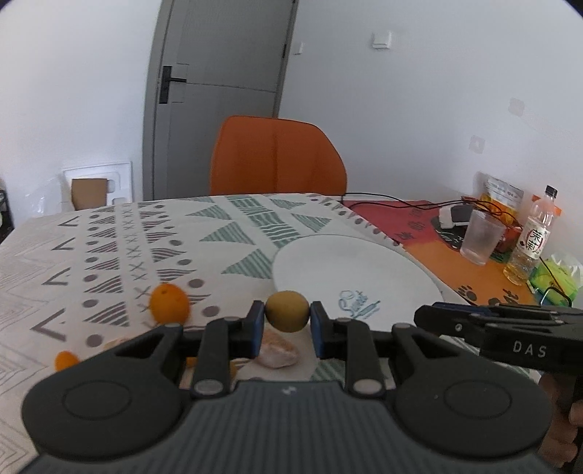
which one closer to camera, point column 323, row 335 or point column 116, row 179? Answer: Point column 323, row 335
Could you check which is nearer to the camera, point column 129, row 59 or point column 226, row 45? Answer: Point column 129, row 59
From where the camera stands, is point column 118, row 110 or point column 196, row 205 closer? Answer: Point column 196, row 205
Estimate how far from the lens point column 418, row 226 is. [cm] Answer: 60.0 cm
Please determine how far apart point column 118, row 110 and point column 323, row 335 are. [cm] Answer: 169.9 cm
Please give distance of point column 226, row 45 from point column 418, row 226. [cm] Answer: 155.5 cm
